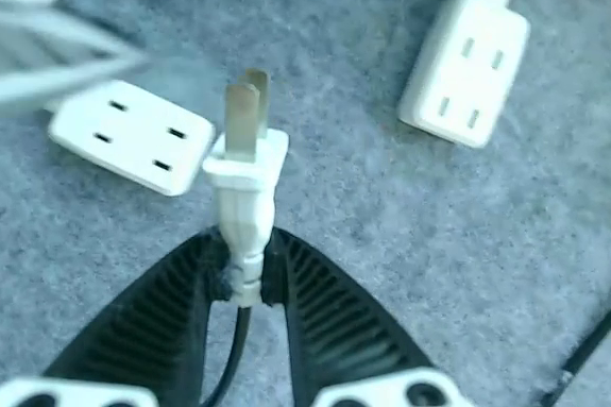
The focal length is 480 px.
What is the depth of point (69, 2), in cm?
17.6
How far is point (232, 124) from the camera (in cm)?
9.5
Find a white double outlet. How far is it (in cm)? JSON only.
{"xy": [132, 137], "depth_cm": 16.1}
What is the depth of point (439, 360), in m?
0.188
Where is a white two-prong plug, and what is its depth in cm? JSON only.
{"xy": [244, 175], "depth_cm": 9.8}
